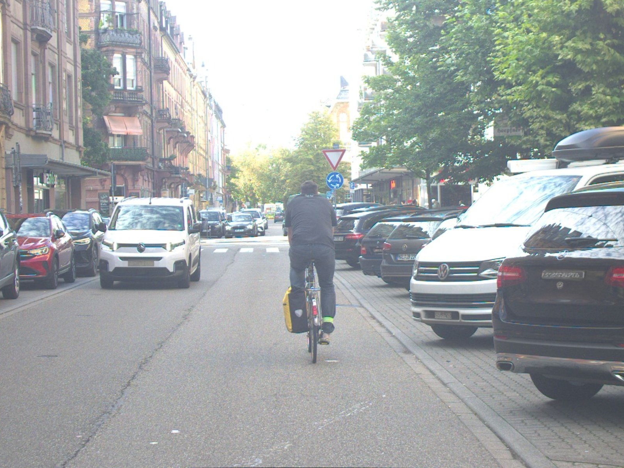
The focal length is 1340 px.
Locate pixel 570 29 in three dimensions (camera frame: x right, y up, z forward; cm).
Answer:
(630, 495, 3271)

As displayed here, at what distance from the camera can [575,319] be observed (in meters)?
9.00

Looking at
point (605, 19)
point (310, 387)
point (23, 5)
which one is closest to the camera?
point (310, 387)

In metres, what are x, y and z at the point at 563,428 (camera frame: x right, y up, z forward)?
(1.73, -1.33, 9.23)

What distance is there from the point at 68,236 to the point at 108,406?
16.7m

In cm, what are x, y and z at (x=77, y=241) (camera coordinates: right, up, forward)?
(-489, -16, 2775)

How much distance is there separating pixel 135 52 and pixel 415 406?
230 ft

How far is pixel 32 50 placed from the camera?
145 ft

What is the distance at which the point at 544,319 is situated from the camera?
9.19m

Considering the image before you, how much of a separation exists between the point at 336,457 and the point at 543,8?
86.0 ft

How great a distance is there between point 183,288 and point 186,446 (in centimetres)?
1805

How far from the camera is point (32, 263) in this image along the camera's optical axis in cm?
2552

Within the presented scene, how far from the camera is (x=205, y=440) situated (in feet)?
29.1

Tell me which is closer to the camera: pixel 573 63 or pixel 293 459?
pixel 293 459

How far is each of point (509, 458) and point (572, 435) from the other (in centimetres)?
83

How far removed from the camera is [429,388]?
11562 millimetres

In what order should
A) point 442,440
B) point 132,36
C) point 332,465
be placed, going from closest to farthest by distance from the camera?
1. point 332,465
2. point 442,440
3. point 132,36

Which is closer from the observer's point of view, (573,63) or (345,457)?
(345,457)

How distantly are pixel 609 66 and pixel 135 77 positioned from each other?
167 feet

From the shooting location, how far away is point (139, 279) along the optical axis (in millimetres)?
26409

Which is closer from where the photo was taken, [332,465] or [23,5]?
[332,465]

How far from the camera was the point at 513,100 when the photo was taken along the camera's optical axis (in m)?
38.2

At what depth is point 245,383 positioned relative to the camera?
11883mm
